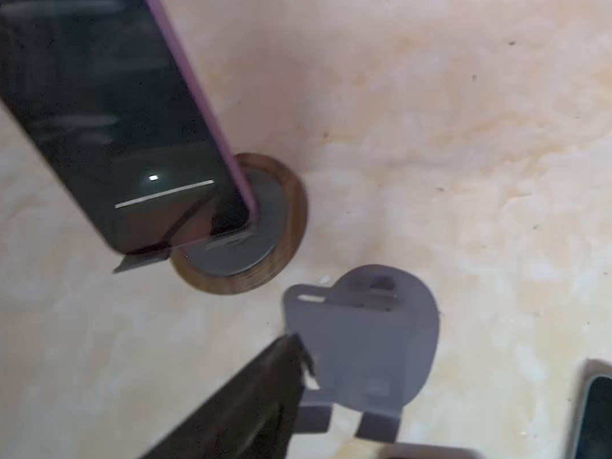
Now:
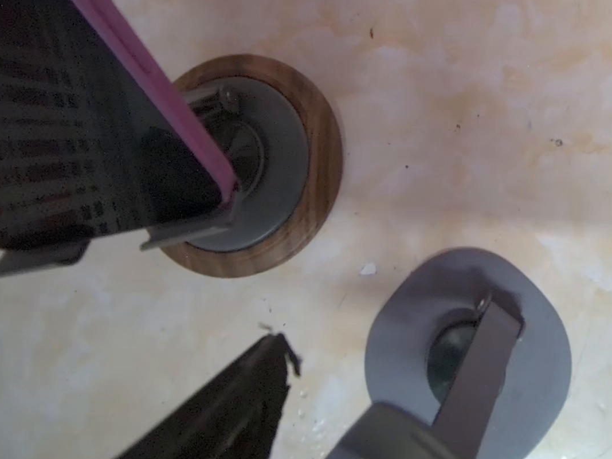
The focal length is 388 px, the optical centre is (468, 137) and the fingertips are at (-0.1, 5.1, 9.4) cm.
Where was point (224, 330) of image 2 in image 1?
[225, 332]
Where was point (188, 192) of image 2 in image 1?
[229, 216]
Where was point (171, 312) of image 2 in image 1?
[189, 323]
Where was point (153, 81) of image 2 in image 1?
[224, 144]
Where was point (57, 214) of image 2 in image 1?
[156, 234]
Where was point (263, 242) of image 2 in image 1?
[256, 266]
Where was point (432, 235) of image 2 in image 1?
[365, 253]
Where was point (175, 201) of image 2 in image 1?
[220, 224]
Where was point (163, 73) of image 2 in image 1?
[227, 141]
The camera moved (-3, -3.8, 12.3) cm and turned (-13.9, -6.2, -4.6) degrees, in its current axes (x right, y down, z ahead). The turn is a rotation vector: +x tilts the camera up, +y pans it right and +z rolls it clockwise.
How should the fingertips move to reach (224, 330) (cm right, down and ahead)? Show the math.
Same point in image 1: (225, 332)
Lens distortion: small
Corrected for the turn = (225, 332) rotated by (13.9, 6.2, 4.6) degrees = (286, 202)
Parallax in y = 202 - 330 = -128 px
Pixels from centre = 202 - 137 = 65 px
Depth = (focal length × move down - pixels from centre × move ahead) / parallax = (388 × (-3.8) - 65 × 12.3) / (-128) = (-1474.4 - 799.5) / (-128) = -2273.9 / (-128) = 17.8 cm
Right of the camera ≈ -11.3 cm
Down from the camera ≈ 8.3 cm
From the fingertips = (right, down, depth) - fingertips = (-11.3, 8.3, 17.8) - (-0.1, 5.1, 9.4) = (-11.2, 3.2, 8.4) cm
Between the fingers? no
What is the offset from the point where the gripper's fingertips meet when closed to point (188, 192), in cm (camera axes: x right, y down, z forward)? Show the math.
Same point in image 1: (229, 216)
Lens distortion: small
Corrected for the turn = (229, 216) rotated by (13.9, 6.2, 4.6) degrees = (285, 103)
Parallax in x = 285 - 188 = 97 px
Pixels from centre = 285 - 468 = -183 px
Depth = (focal length × move right - pixels from centre × move ahead) / parallax = (388 × (-3) - (-183) × 12.3) / 97 = (-1164 - (-2250.9)) / 97 = 1086.9 / 97 = 11.2 cm
Right of the camera = (x - centre x) × depth / focal length = (188 - 468) × 11.2 / 388 = -8.1 cm
Down from the camera = (y - centre y) × depth / focal length = (192 - 137) × 11.2 / 388 = 1.6 cm
From the fingertips = (right, down, depth) - fingertips = (-8.1, 1.6, 11.2) - (-0.1, 5.1, 9.4) = (-8.0, -3.5, 1.8) cm
Between the fingers? no
